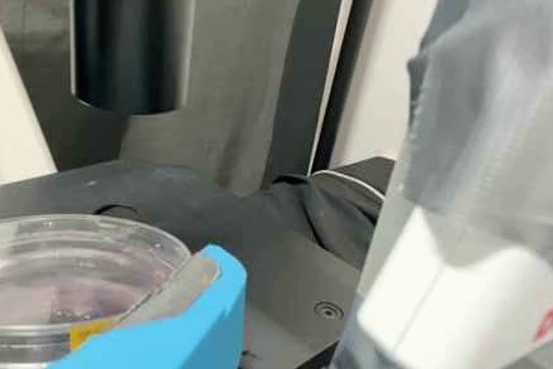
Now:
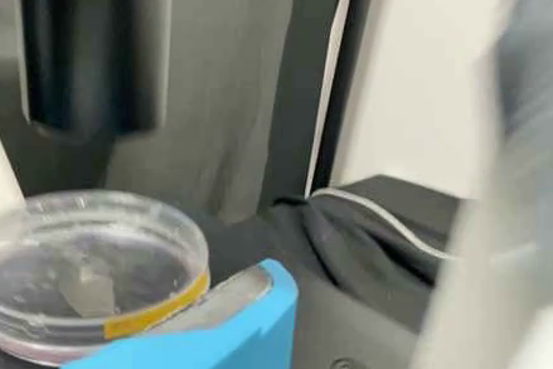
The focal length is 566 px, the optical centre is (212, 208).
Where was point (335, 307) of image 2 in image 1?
[322, 264]
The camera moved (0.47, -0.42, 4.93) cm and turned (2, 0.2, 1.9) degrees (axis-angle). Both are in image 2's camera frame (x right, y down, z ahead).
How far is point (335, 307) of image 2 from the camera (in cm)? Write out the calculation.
Match in image 1: (322, 264)
Lens distortion: small
Without the rotation = (322, 264) rotated by (-2, -0.2, -1.9) degrees = (323, 280)
Shift in y = 280 - 307 = -27 px
Pixels from centre = 280 - 208 = 72 px
Depth = (focal length * move down - pixels from centre * move ahead) / shift = (566 * (-0.42) - 72 * 4.93) / (-27) = (-237.72 - 354.96) / (-27) = -592.68 / (-27) = 22.0 cm
